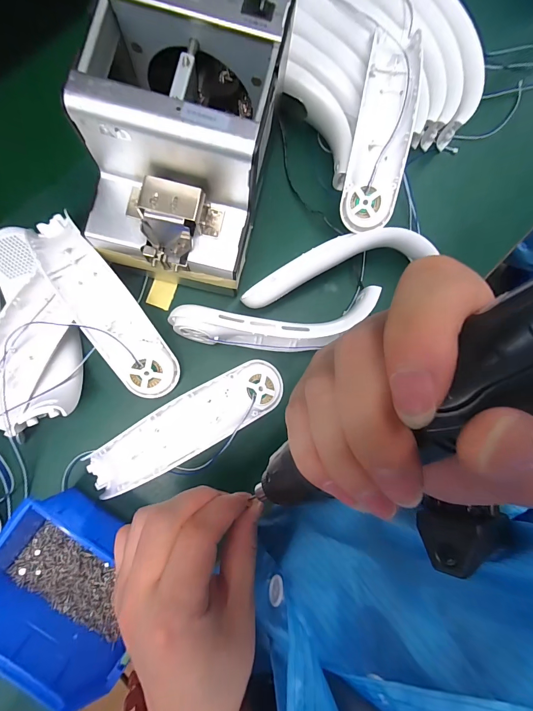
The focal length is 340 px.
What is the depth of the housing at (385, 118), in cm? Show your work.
Edges: (402, 38), (363, 232)
Physical span ≈ 18.7 cm
Apparent span = √((402 − 363)² + (232 − 38)²) = 198 px
Distance = focal length × physical span / apparent span = 340 × 18.7 / 198 = 32.1 cm
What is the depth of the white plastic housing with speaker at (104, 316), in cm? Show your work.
Edges: (39, 223), (167, 393)
Physical span ≈ 19.6 cm
Apparent span = √((167 − 39)² + (393 − 223)²) = 213 px
Distance = focal length × physical span / apparent span = 340 × 19.6 / 213 = 31.3 cm
